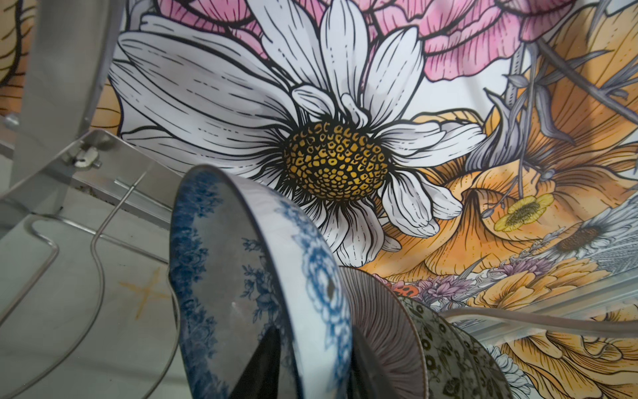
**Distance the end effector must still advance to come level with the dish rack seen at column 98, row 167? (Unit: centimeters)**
5.9 centimeters.

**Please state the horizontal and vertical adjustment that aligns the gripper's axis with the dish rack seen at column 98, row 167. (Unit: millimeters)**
116 millimeters to the left and 53 millimeters up.

